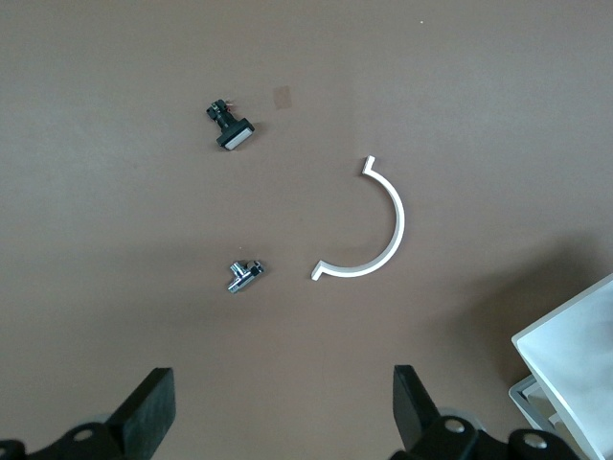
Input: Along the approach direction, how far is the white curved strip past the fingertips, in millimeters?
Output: 379
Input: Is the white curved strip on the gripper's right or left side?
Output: right
